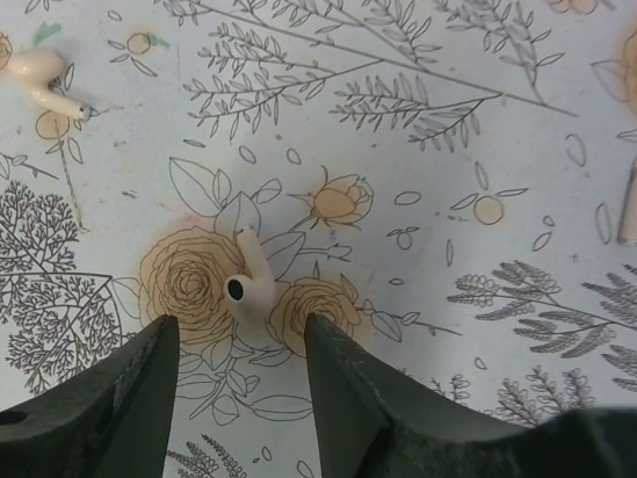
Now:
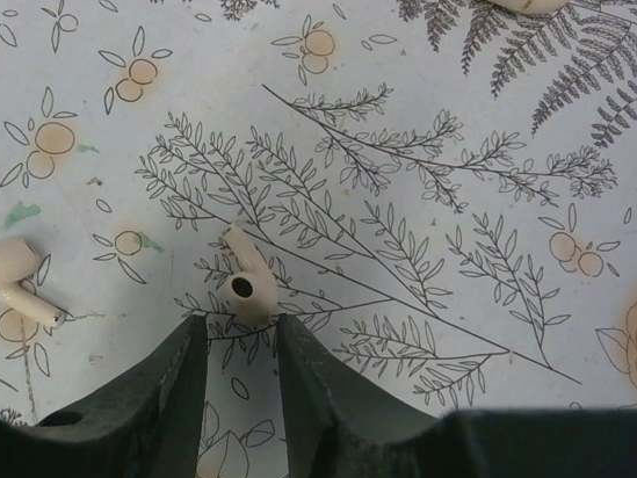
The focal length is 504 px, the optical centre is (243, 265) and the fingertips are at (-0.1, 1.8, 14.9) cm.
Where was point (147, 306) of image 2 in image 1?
[160, 95]
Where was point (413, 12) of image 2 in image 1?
out of view
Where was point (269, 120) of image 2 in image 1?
out of view
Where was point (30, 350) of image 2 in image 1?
[65, 144]
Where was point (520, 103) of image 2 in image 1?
out of view
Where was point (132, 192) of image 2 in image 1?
out of view
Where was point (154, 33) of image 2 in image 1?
out of view
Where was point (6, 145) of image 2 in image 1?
out of view
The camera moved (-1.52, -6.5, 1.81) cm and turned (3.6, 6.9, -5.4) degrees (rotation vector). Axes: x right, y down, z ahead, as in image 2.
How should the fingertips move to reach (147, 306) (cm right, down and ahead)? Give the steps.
Match in image 1: (160, 95)
Lens distortion: small
With the camera's turn undone = (160, 95) rotated by (-3.6, -6.9, 5.4) degrees = (114, 116)
Disparity in y = 116 − 306 = -190 px
Pixels from centre = 116 − 265 = -149 px
Depth = (focal length × move down − pixels from centre × move ahead) / disparity = (504 × (-6.5) − (-149) × 1.81) / (-190) = (-3276 − (-269.69)) / (-190) = -3006.31 / (-190) = 15.8 cm
Right of the camera = (x − centre x) × depth / focal length = (147 − 243) × 15.8 / 504 = -3.0 cm
Down from the camera = (y − centre y) × depth / focal length = (306 − 265) × 15.8 / 504 = 1.3 cm
Offset = (right, down, depth) − fingertips = (-3.0, 1.3, 15.8) − (-0.1, 1.8, 14.9) = (-2.9, -0.5, 0.9) cm
Between the fingers? maybe
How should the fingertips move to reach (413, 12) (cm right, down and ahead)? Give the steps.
Match in image 1: out of view, so can't triangulate
Estimated depth ≈ 17.4 cm
Right of the camera ≈ 5.9 cm
Down from the camera ≈ -8.9 cm
Offset = (right, down, depth) − fingertips = (5.9, -8.9, 17.4) − (-0.1, 1.8, 14.9) = (6.0, -10.7, 2.5) cm
Between the fingers? no
